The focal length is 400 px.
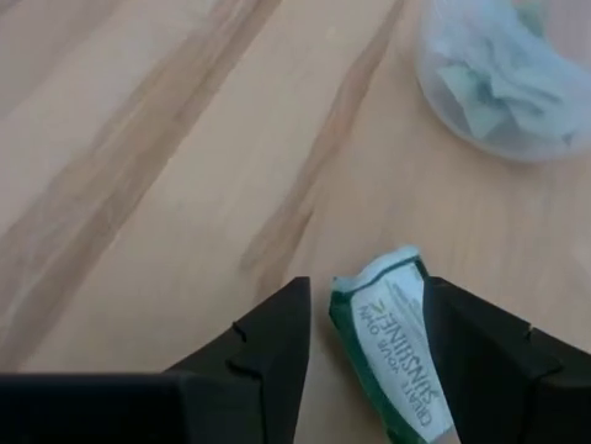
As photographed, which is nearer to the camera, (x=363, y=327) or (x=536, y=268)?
(x=363, y=327)

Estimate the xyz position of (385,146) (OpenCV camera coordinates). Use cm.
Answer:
(3.3, -2.7, 14.2)

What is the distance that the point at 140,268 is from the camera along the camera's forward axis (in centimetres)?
11.0

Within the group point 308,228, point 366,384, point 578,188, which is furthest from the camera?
point 578,188

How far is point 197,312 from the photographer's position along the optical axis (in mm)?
108

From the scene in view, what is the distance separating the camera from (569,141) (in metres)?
0.127

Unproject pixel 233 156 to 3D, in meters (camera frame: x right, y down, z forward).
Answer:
(-0.020, -0.021, 0.129)

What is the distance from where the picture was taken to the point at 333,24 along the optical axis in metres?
0.163

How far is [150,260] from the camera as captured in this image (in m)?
0.111

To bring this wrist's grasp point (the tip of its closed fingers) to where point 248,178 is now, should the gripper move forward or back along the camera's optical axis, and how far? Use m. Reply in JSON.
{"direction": "forward", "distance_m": 0.019}

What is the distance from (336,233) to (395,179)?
0.032m

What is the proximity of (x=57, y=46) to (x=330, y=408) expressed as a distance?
139 millimetres

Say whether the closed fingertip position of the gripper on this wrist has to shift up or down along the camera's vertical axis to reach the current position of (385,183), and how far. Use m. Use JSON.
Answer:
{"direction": "up", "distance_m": 0.033}

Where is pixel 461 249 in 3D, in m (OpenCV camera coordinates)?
(0.056, 0.009, 0.131)

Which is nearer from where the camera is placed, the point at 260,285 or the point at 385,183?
the point at 260,285

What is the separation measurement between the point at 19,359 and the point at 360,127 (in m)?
0.119

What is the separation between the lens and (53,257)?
0.351ft

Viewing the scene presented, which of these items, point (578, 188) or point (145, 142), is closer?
point (145, 142)

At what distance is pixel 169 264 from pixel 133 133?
44 millimetres

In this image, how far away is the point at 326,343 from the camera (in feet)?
0.362

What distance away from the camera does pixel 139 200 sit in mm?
118

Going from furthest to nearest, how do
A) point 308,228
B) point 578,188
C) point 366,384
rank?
point 578,188 > point 308,228 > point 366,384

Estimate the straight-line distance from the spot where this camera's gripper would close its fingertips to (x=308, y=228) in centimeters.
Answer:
2.8

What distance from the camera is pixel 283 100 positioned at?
142 mm

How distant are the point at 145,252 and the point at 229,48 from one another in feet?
0.265

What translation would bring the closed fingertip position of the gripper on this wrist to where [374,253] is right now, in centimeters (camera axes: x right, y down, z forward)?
(0.6, -0.9, 1.6)

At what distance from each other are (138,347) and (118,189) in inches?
1.76
